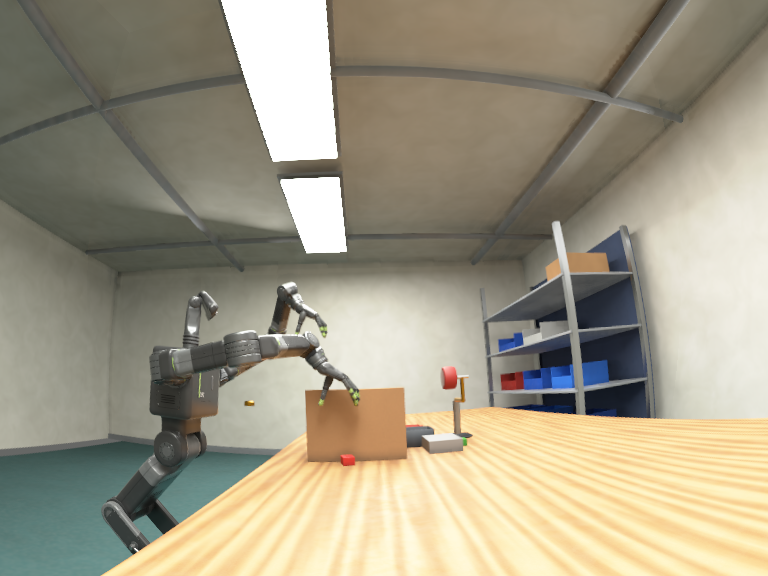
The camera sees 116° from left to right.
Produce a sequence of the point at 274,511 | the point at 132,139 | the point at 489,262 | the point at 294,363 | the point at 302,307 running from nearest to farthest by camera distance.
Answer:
1. the point at 274,511
2. the point at 302,307
3. the point at 132,139
4. the point at 294,363
5. the point at 489,262

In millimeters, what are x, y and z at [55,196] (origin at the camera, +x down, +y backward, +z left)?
(-1143, -3362, 4103)

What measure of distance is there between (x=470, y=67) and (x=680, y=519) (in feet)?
9.252

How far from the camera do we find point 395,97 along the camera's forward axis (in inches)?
106.92

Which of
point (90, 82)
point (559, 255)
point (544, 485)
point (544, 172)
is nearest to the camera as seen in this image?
point (544, 485)

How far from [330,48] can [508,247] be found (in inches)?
188.35

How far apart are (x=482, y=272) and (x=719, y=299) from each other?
445.5cm

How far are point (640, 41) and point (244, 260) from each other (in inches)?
242.51

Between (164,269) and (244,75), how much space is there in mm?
5318

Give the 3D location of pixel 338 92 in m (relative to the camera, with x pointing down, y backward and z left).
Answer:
(-1.504, -2.627, 0.350)

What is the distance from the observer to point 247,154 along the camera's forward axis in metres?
3.307

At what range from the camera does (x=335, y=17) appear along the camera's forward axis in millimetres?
1931

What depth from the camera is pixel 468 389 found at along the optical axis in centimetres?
609.0

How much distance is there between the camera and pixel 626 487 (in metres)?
0.589

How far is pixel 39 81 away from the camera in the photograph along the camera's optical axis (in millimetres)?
1765

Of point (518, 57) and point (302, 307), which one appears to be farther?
point (518, 57)

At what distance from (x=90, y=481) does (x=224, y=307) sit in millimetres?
3877

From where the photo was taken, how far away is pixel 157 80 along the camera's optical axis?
218.8 cm

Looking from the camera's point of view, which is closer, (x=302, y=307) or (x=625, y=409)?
(x=302, y=307)

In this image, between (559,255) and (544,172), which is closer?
(559,255)

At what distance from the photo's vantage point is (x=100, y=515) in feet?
6.460

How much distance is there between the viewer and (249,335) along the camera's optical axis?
949mm

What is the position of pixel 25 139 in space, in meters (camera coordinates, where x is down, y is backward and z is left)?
(-1.454, -2.297, 3.511)
